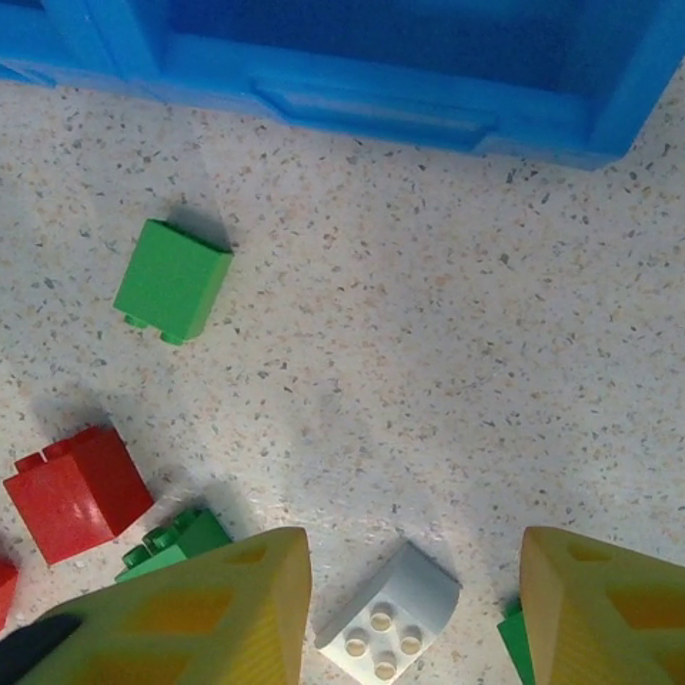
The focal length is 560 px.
Query: From the camera's view, does putting your hand on the left side of the green lego seen at (x=177, y=271) and pushing move the green lego seen at (x=177, y=271) toward the green brick seen at (x=513, y=631)?
Result: yes
Query: If a cloth were dragged sideways across the view toward the left, which would be the final one it met, the green lego seen at (x=177, y=271) or the green brick seen at (x=513, y=631)?
Result: the green lego
Query: Scanning this photo from top to bottom, which do you reach first, the green lego seen at (x=177, y=271) or the green brick seen at (x=513, y=631)?
Result: the green lego
